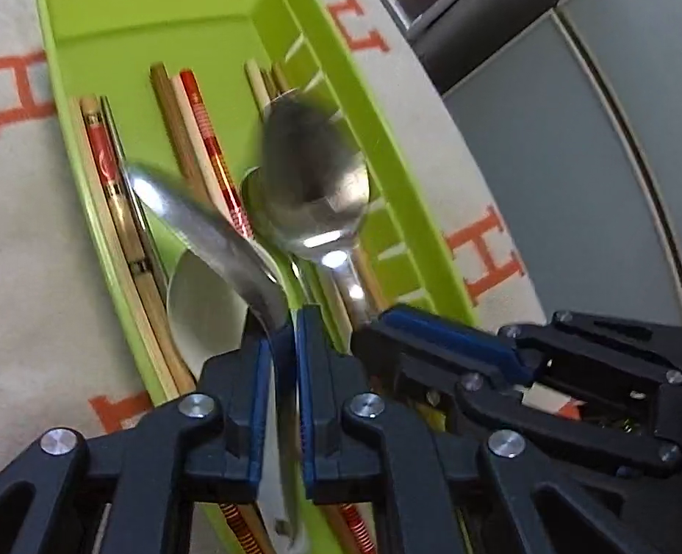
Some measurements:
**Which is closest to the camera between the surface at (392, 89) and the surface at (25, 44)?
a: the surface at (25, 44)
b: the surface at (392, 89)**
a

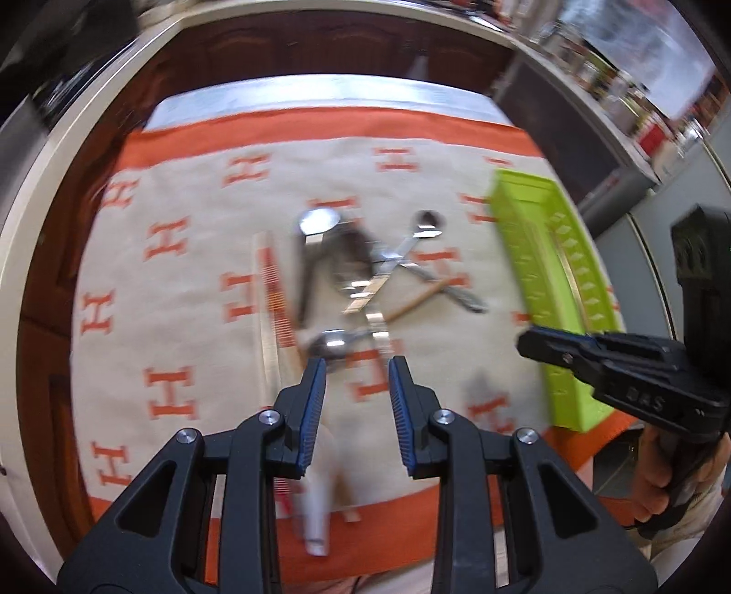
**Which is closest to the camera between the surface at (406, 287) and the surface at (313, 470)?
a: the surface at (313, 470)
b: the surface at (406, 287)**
a

